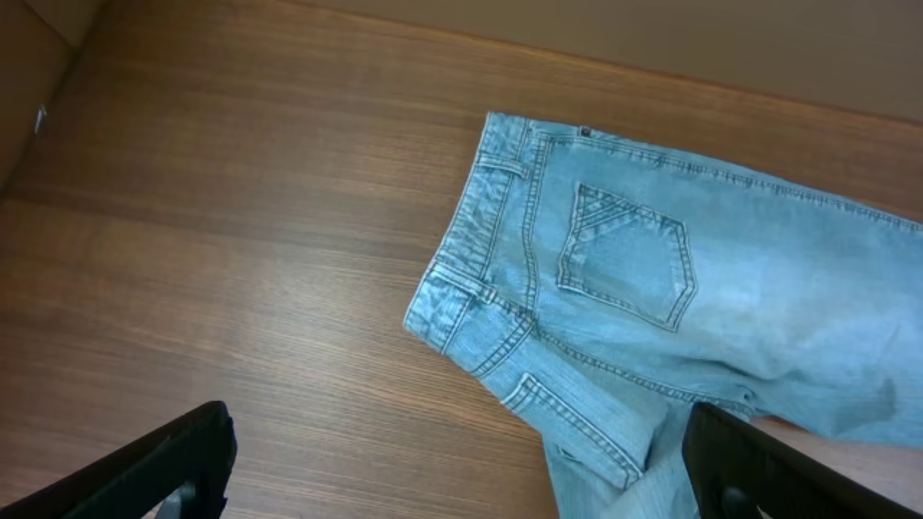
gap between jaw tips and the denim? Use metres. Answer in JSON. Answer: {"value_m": 0.374}
